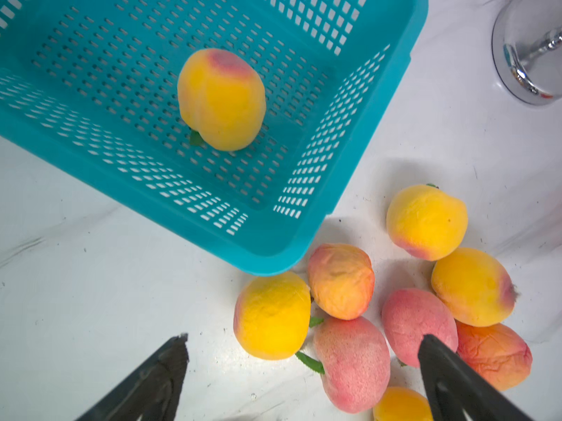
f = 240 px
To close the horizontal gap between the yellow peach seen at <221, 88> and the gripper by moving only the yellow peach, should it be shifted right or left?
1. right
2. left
1.
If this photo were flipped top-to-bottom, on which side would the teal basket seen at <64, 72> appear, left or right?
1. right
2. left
2.
